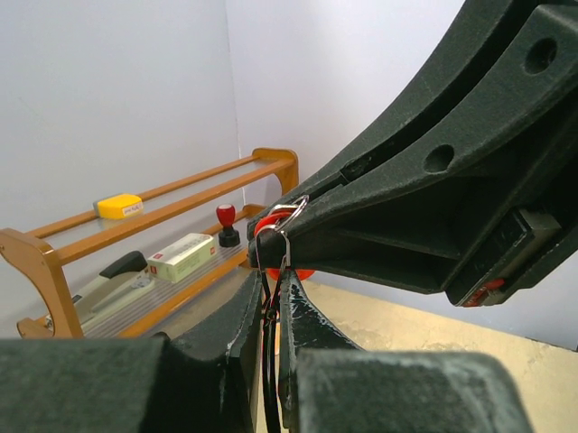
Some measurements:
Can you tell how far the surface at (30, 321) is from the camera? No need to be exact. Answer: 17 inches
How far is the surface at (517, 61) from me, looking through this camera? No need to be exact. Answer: 3 inches
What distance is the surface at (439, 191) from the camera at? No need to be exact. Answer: 5 inches
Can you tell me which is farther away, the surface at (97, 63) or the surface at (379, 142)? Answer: The surface at (97, 63)
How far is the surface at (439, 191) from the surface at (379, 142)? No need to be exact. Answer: 1 inch
